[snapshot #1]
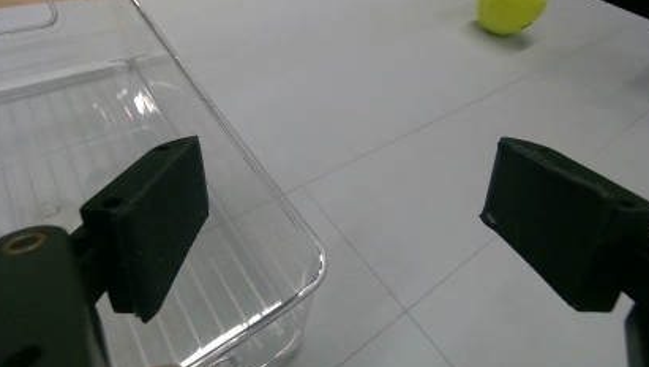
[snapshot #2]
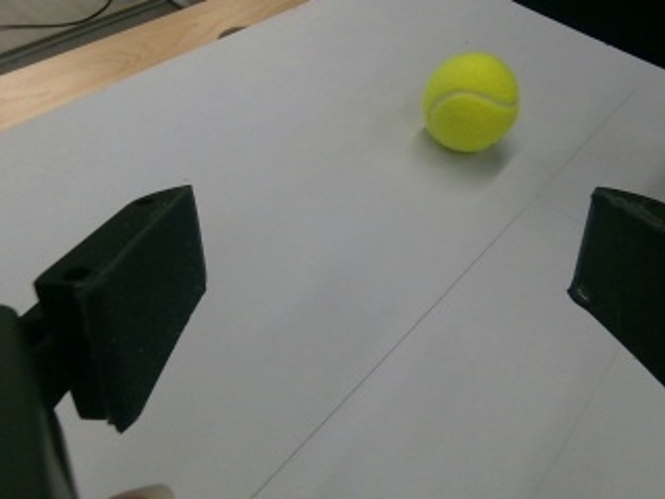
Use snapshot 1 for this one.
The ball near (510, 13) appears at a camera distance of 339 millimeters.
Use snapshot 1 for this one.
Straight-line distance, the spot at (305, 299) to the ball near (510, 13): 347 millimeters.
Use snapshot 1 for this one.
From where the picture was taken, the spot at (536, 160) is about 82 millimeters away.
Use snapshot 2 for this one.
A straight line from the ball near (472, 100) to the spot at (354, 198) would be 98 millimeters long.
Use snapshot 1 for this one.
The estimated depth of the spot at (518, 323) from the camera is 166 millimeters.
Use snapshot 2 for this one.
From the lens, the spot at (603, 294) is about 88 millimeters away.
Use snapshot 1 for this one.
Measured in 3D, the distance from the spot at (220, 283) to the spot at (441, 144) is 173 millimeters.
